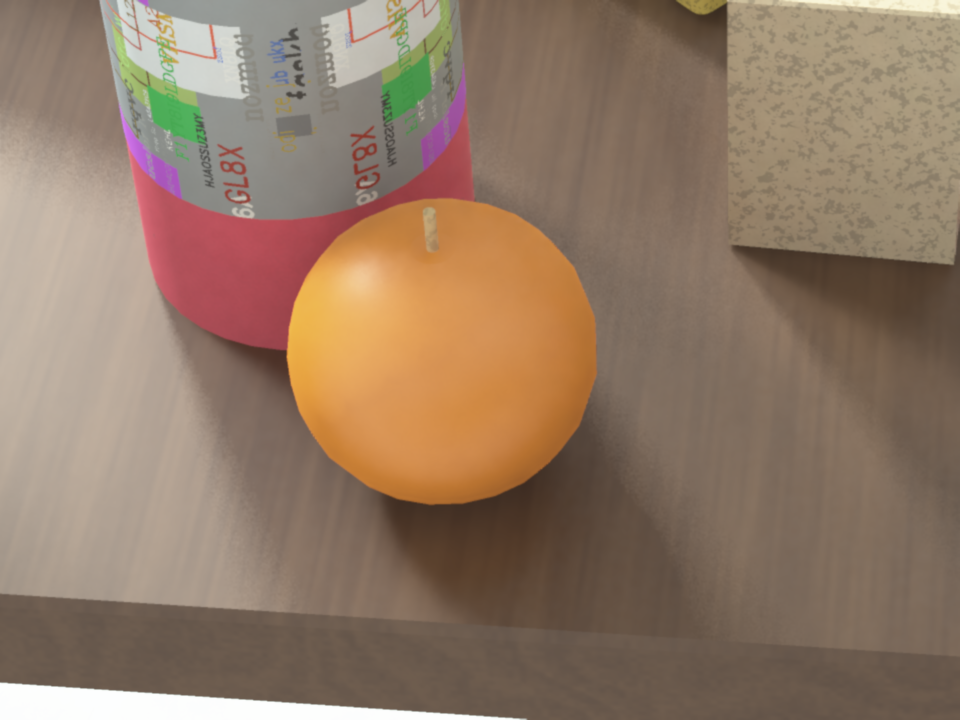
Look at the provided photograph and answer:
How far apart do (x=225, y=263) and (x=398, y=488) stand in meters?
0.074

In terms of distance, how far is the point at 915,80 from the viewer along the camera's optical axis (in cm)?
67.3

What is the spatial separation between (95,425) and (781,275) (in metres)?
0.156

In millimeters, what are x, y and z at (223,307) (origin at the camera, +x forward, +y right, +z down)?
(700, -57, -12)

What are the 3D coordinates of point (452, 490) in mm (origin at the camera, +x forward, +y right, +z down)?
(645, -6, 27)

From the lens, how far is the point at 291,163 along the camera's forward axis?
66.4cm

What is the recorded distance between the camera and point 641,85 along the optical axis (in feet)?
2.490

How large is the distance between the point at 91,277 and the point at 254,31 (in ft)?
0.353

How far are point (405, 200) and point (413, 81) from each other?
0.031 meters

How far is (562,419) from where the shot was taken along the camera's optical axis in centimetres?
64.4

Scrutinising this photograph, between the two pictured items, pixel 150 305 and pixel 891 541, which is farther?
pixel 150 305

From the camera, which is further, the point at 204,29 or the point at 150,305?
the point at 150,305

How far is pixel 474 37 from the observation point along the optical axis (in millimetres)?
775

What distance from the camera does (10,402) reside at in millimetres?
698

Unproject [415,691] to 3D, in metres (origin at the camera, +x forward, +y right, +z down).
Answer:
(0.662, -0.013, 0.069)

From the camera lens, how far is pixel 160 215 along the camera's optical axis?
694 mm

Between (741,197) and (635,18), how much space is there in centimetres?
8.7

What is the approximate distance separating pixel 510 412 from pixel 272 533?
0.065 meters

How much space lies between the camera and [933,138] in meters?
0.684

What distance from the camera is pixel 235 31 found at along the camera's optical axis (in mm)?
638
